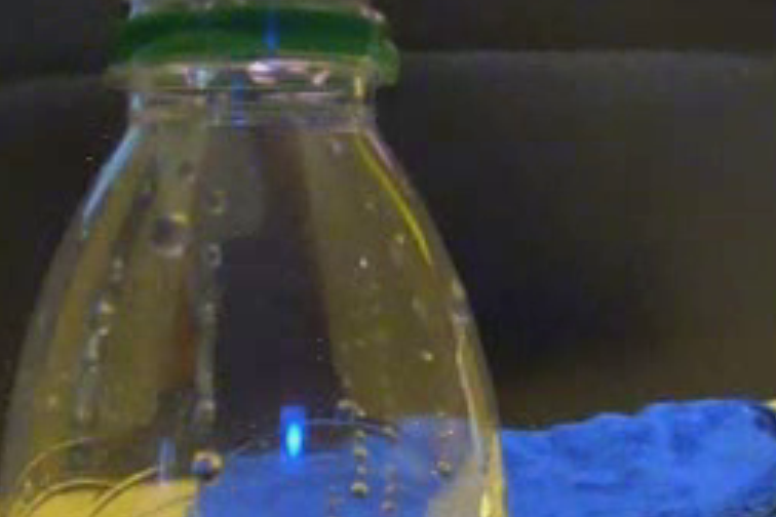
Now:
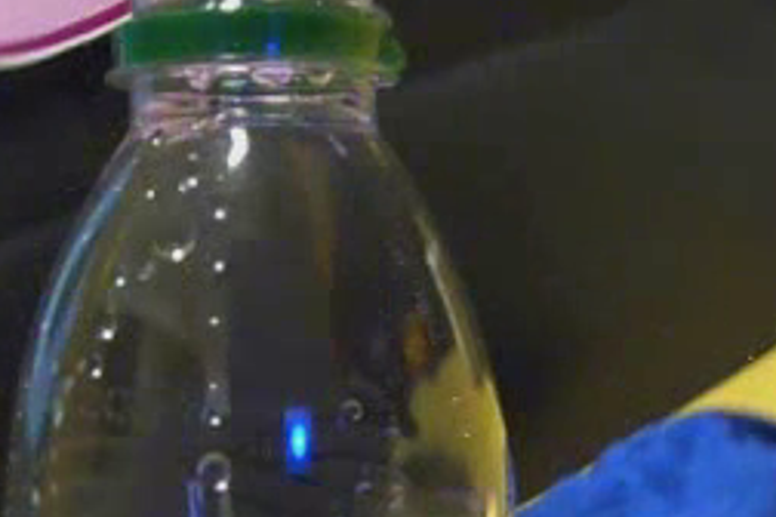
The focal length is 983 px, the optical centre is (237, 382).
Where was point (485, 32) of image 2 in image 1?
[689, 36]
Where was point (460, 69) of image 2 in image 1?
[657, 59]
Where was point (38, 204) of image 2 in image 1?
hidden
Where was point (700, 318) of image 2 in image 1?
out of view
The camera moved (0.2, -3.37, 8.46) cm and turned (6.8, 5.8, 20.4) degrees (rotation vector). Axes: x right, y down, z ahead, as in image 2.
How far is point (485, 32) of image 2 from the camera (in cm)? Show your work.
In image 1: (689, 36)
Lens distortion: too large to triangulate
Estimated depth: about 41.2 cm
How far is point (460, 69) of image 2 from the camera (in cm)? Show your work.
In image 1: (657, 59)
Lens distortion: too large to triangulate
Estimated depth: about 41.4 cm
